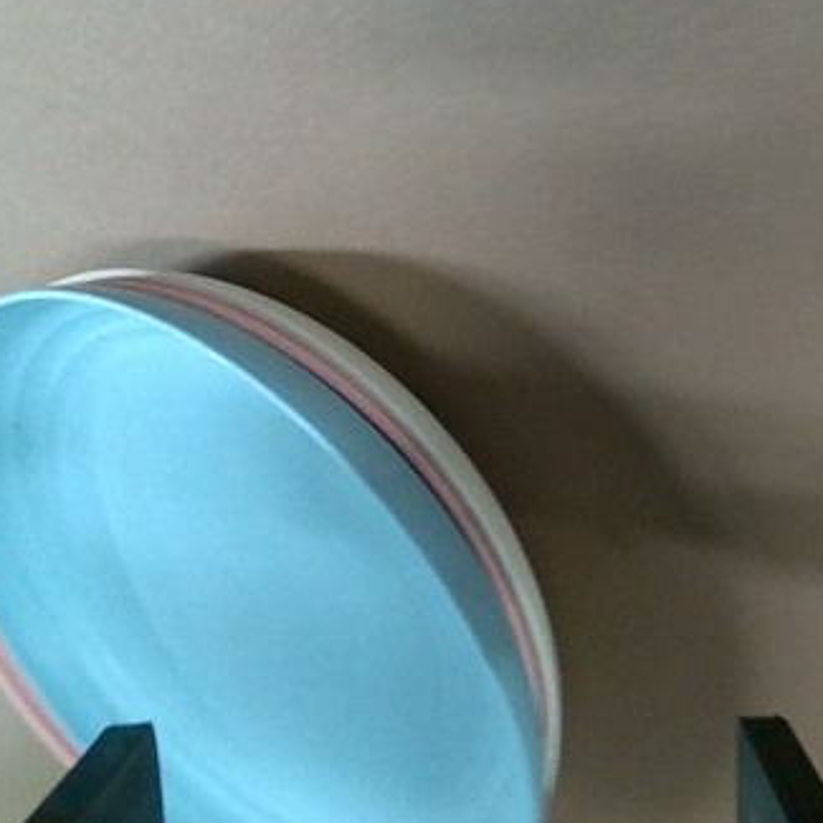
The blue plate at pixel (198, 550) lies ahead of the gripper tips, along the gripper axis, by 0.111 meters.
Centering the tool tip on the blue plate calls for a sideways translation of 0.077 meters to the left.
